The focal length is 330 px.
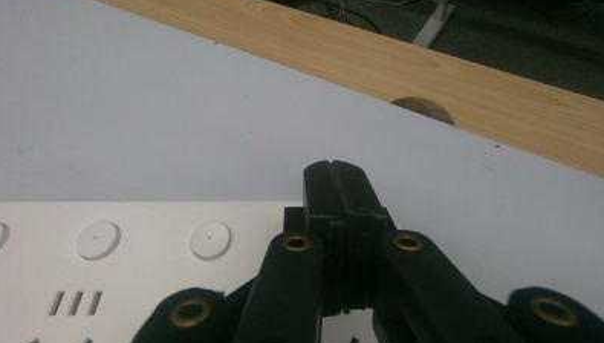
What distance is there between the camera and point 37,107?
0.205 m

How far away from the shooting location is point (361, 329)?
0.101 m

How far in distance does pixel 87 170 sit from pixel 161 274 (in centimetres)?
9.9

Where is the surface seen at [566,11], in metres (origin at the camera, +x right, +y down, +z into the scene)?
(1.233, -0.747, 1.561)

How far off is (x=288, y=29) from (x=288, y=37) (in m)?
0.011

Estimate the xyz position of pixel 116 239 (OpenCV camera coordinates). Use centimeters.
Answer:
(-6.9, 2.5, 12.2)

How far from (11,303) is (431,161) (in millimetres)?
193

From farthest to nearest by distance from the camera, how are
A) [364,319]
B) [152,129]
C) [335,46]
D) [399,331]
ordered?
[335,46]
[152,129]
[364,319]
[399,331]

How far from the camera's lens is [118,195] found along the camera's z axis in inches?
6.68

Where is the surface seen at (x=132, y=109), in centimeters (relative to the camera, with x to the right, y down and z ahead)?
(-10.7, -3.9, 20.5)

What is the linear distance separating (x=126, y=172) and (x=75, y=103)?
72 mm

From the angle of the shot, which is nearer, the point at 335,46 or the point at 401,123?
the point at 401,123

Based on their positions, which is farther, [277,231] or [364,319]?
[277,231]

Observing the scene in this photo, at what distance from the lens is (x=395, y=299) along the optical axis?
0.061m

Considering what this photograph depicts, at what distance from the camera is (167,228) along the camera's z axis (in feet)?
0.412

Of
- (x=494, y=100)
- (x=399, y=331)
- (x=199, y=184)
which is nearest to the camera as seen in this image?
(x=399, y=331)

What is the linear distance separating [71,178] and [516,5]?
198.3 centimetres

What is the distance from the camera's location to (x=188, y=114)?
0.204 meters

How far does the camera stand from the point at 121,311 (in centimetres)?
10.8

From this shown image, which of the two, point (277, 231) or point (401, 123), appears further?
point (401, 123)

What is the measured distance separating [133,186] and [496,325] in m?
0.172

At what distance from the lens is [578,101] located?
0.244m

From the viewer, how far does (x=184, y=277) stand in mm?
115
